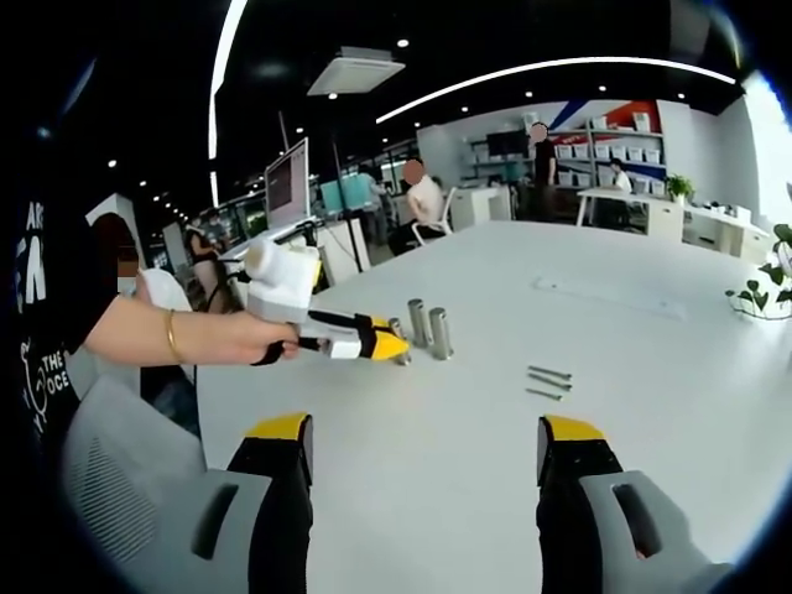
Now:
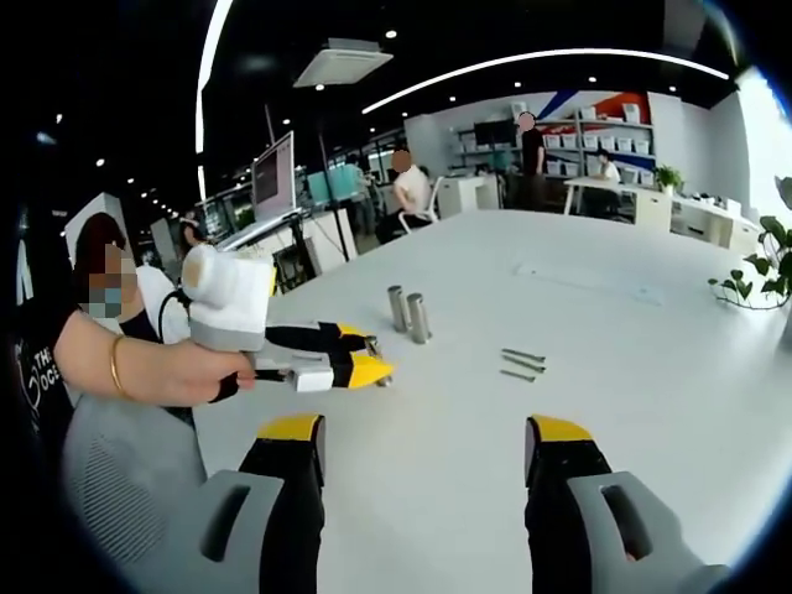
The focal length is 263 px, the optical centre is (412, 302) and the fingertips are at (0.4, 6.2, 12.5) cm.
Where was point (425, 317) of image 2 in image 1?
[447, 333]
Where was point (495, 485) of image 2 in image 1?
[507, 497]
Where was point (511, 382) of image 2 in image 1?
[537, 401]
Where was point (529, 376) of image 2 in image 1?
[555, 395]
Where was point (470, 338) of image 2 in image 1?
[493, 354]
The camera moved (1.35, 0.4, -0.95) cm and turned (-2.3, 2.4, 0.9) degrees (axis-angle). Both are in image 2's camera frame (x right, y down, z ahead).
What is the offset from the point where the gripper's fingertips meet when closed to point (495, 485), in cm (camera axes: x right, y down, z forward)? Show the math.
Match in image 1: (507, 497)
Lens distortion: too large to triangulate
Depth by eye ≈ 15.9 cm
Right of the camera ≈ 6.4 cm
Down from the camera ≈ 14.1 cm
From the fingertips = (right, down, depth) - fingertips = (6.4, 14.1, 15.9) - (0.4, 6.2, 12.5) = (6.0, 7.9, 3.4) cm
Between the fingers? no
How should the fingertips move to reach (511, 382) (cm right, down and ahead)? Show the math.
Match in image 1: (537, 401)
Lens distortion: too large to triangulate
Depth by eye ≈ 25.1 cm
Right of the camera ≈ 10.4 cm
Down from the camera ≈ 8.3 cm
From the fingertips = (right, down, depth) - fingertips = (10.4, 8.3, 25.1) - (0.4, 6.2, 12.5) = (10.0, 2.1, 12.6) cm
Between the fingers? no
